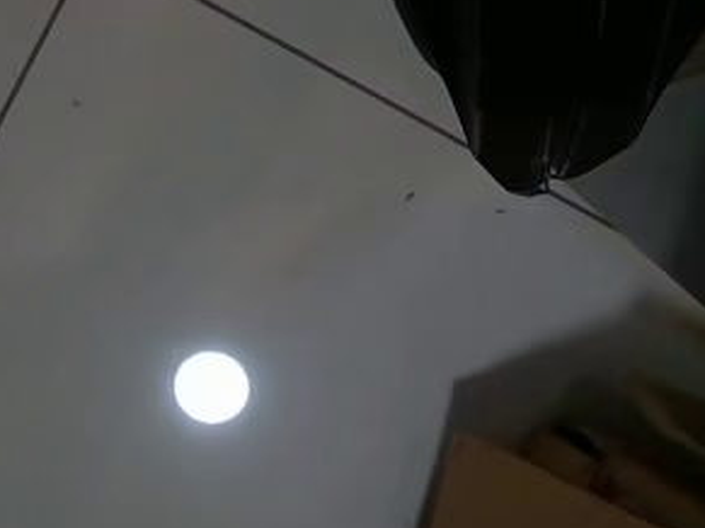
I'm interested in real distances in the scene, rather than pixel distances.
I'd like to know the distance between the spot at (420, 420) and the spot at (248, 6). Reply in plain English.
distance from the spot at (420, 420) to the spot at (248, 6) is roughly 27.4 cm
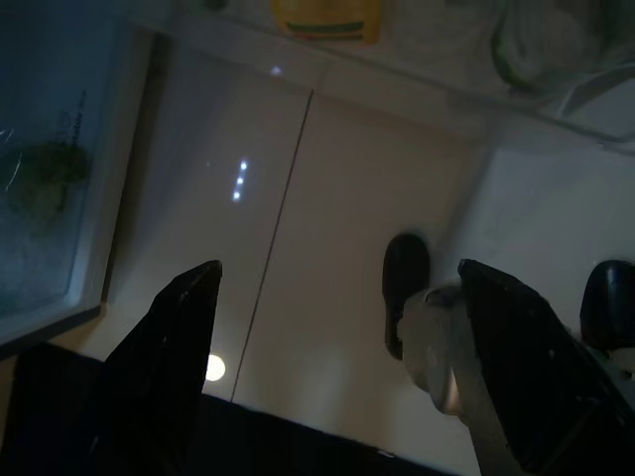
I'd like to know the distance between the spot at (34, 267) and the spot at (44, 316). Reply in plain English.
distance from the spot at (34, 267) to the spot at (44, 316) is roughly 6.6 cm
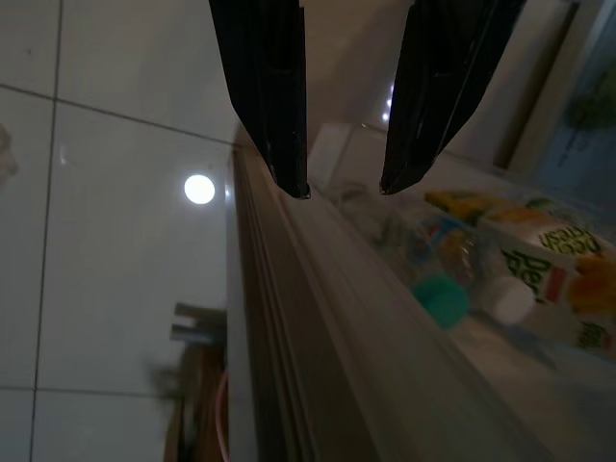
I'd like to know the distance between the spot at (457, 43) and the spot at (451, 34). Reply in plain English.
distance from the spot at (457, 43) to the spot at (451, 34) is roughly 0.2 cm
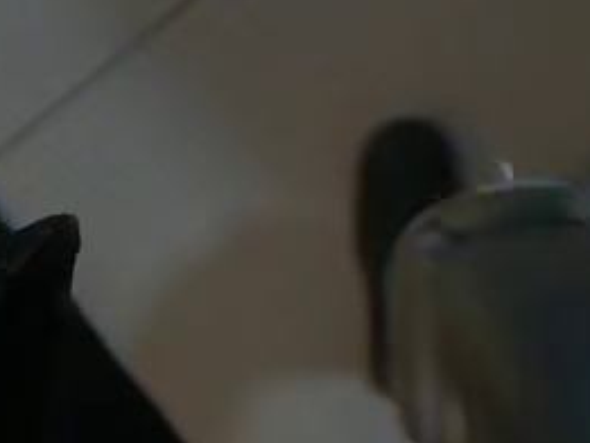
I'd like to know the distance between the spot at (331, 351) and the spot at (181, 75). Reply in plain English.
distance from the spot at (331, 351) to the spot at (181, 75) is roughly 21.5 cm
